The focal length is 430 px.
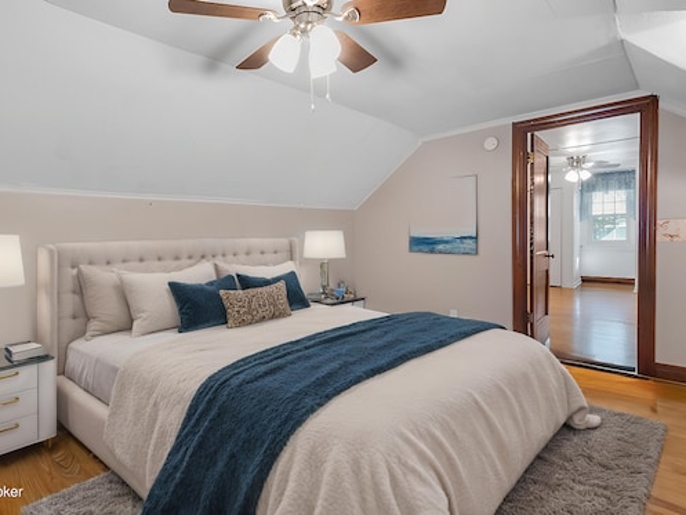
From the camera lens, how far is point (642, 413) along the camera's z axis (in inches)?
113

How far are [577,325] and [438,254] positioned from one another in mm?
2220

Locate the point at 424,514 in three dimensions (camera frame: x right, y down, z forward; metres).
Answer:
(0.23, 0.74, 1.24)

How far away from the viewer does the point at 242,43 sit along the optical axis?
2444mm

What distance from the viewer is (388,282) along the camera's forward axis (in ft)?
16.5

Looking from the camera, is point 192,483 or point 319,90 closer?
point 192,483

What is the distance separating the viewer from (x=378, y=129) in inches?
165

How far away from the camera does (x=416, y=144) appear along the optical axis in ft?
15.4

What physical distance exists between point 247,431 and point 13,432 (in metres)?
1.67

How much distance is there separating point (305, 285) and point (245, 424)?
121 inches

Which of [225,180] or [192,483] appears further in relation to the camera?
[225,180]

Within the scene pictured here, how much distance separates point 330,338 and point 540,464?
4.04 ft

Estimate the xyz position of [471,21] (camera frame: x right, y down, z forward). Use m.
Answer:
(0.66, -1.22, 2.22)

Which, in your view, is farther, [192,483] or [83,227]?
[83,227]

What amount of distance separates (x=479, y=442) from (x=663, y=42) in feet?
7.32

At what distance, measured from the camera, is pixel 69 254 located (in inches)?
106

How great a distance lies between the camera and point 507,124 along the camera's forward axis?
406cm

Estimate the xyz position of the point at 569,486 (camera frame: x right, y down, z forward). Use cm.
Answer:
(104, 106, 201)

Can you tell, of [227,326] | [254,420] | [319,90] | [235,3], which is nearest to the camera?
[254,420]

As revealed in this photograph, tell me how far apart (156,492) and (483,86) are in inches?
125

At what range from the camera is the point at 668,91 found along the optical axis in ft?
10.2

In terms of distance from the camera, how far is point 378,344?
2.14 meters

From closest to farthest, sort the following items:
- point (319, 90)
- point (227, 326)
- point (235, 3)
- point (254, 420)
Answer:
point (254, 420) → point (235, 3) → point (227, 326) → point (319, 90)
